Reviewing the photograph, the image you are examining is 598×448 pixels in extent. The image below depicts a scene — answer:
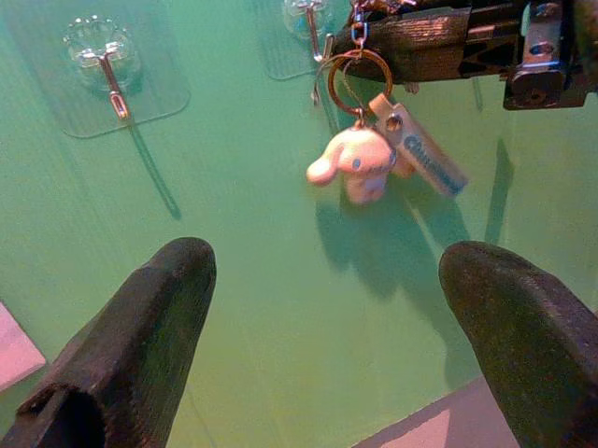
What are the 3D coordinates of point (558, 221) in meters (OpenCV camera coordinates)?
(0.200, -0.007, 0.294)

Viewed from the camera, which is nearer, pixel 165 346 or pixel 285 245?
pixel 165 346

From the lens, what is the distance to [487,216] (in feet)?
0.862

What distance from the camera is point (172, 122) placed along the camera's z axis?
167 millimetres

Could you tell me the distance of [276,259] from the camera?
21.5 centimetres

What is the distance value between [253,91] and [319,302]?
0.435 feet

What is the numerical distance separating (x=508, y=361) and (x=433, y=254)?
7.46 inches

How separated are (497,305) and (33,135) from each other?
0.173 metres

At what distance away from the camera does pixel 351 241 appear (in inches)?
8.99

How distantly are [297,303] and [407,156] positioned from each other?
0.112 meters

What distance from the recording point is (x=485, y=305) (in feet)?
0.272

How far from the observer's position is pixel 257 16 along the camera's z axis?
161mm

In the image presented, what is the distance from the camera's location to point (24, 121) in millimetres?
147

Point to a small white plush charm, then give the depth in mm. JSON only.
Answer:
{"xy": [350, 161], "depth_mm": 172}

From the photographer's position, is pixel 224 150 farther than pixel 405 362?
No

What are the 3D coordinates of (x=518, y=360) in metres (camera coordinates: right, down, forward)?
(0.041, 0.025, 0.072)

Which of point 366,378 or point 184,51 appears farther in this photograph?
point 366,378

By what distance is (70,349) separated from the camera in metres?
0.062
